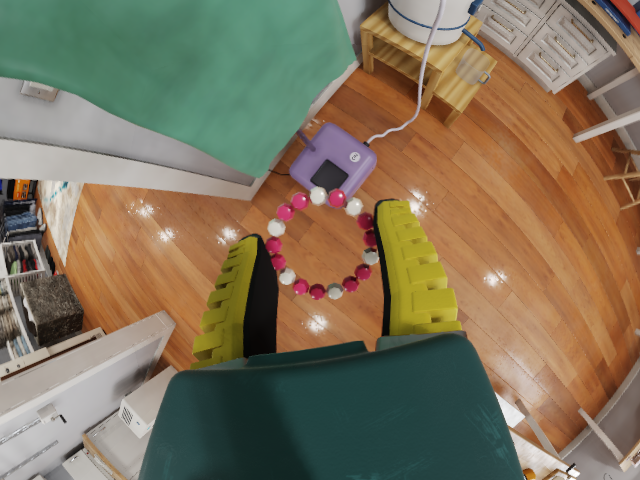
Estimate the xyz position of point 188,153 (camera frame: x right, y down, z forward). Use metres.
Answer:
(-0.431, -0.283, 0.709)

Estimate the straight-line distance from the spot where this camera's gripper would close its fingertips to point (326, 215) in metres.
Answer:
1.141

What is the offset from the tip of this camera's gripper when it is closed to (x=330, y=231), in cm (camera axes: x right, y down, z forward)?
(5.3, -4.5, 113.7)

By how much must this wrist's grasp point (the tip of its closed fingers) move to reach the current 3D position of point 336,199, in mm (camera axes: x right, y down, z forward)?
(8, -24, -7)

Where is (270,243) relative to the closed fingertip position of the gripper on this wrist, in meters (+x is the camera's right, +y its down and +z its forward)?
(-0.030, 0.000, 0.002)

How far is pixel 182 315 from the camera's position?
1526 mm

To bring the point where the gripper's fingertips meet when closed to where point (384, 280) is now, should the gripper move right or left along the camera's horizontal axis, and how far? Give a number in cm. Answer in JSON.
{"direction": "right", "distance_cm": 2.1}

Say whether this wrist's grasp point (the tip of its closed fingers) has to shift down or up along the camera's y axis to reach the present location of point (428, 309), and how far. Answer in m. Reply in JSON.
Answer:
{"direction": "down", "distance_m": 0.018}

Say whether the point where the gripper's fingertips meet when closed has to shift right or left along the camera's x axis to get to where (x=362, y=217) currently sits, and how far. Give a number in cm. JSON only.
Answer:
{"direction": "right", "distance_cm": 2.2}

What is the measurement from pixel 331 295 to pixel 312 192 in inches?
2.41

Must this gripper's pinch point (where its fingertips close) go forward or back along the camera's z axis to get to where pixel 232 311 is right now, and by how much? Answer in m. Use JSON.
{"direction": "back", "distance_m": 0.053}

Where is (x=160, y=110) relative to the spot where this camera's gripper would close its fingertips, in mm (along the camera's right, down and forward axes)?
(-166, -135, 58)

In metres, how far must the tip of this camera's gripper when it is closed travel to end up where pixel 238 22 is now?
0.252

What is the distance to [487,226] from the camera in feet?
3.650

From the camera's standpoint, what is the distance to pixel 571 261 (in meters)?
0.995

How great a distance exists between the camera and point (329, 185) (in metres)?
1.054

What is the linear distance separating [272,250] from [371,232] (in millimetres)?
58

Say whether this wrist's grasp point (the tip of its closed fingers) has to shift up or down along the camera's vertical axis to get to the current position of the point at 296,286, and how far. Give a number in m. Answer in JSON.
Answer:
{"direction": "down", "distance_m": 0.026}

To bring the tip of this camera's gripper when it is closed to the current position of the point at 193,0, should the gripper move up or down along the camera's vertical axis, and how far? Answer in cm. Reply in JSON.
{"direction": "up", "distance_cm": 21.1}
